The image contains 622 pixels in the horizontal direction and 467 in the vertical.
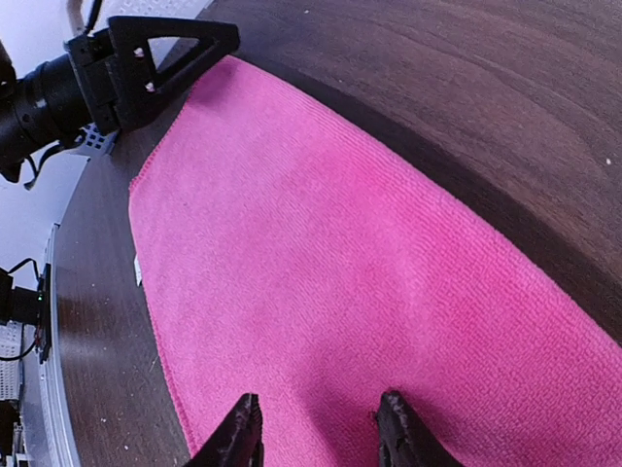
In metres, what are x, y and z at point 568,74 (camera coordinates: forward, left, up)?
(0.089, -0.095, 0.059)

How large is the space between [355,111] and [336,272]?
76 mm

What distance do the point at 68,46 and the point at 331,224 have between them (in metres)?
0.18

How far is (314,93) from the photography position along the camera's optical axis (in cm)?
16.5

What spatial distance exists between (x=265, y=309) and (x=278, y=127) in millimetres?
88

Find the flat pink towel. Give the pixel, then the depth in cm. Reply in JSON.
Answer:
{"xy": [321, 244], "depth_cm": 12.4}

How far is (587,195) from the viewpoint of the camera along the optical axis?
3.09 inches

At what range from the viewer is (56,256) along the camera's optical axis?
476mm

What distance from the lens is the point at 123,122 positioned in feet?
0.52

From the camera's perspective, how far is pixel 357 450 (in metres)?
0.09

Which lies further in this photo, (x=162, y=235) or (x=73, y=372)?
(x=73, y=372)

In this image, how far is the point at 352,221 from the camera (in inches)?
4.64

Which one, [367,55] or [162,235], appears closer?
[367,55]

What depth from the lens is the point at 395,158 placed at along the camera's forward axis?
0.11m

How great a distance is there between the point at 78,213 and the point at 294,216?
1.542 feet

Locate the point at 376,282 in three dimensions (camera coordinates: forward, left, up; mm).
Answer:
(104, -19, -16)

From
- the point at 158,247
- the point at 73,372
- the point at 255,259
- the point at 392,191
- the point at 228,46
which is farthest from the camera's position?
the point at 73,372

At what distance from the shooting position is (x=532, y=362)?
0.219 feet
